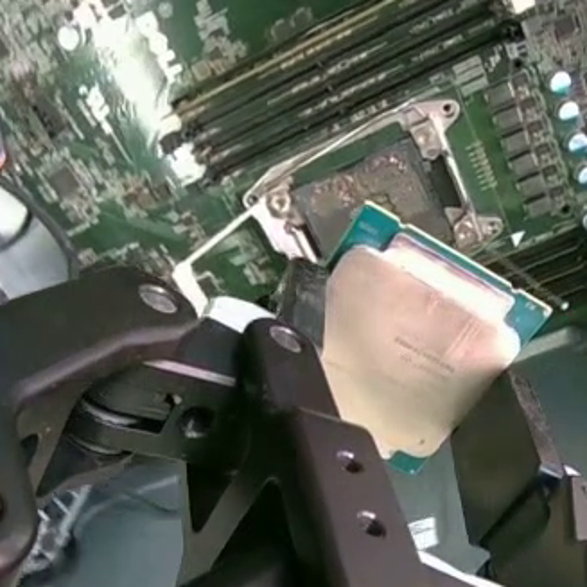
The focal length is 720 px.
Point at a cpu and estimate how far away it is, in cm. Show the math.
Pixel: (417, 343)
Opposite edges: (325, 296), (484, 391)
Span in the image = √((484 - 325)² + (391 - 296)²) = 185 px
Physical span ≈ 4.0 cm
Distance = focal length · physical span / span in the image = 720 · 4.0 / 185 = 15.6 cm
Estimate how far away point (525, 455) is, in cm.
13.2
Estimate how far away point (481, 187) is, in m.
0.314
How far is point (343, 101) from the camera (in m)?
0.295
